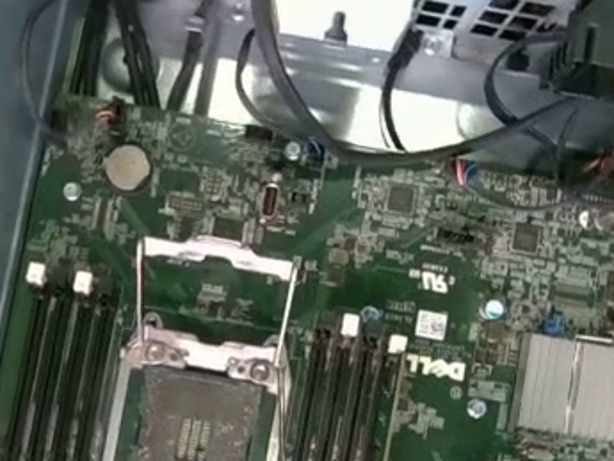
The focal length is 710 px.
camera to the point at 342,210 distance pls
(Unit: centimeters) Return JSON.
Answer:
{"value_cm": 32.1}
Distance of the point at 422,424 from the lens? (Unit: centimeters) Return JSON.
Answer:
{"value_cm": 30.9}
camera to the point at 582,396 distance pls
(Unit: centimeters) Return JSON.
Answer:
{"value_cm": 30.5}
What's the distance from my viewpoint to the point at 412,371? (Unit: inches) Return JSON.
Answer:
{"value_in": 12.3}
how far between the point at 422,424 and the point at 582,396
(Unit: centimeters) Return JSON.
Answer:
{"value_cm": 6.9}
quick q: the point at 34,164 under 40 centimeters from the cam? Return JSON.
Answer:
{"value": true}
